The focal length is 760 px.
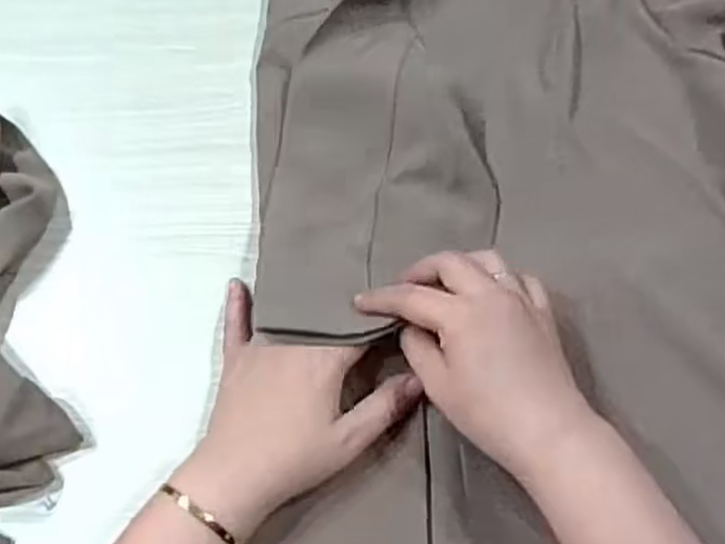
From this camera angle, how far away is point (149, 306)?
585 millimetres

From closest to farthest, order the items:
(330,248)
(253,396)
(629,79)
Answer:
(253,396)
(330,248)
(629,79)

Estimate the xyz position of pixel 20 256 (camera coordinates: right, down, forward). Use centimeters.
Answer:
(-23.7, -1.2, 50.9)

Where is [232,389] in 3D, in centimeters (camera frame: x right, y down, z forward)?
(-8.0, 7.0, 45.9)

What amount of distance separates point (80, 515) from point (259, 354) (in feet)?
0.491

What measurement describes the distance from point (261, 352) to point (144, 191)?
0.667 ft

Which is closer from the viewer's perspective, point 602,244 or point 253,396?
point 253,396

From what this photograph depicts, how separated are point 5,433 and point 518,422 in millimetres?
293

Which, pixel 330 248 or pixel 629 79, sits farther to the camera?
pixel 629 79

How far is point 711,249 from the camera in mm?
509

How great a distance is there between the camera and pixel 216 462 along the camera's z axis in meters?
0.425

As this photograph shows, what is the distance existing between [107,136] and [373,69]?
216mm

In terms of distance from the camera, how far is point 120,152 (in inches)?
22.88

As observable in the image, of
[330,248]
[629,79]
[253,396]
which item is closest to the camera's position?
[253,396]

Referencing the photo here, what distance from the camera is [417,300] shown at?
0.431m

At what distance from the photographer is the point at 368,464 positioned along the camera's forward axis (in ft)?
1.522

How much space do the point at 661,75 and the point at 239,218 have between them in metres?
0.344

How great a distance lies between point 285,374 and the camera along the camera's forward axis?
1.471 ft

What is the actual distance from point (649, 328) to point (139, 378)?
0.364 m

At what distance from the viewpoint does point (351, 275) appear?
501 mm

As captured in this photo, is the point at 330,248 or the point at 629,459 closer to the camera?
the point at 629,459

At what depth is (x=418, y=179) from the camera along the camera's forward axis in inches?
20.59

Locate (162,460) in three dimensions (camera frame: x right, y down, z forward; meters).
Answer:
(-0.134, 0.123, 0.506)
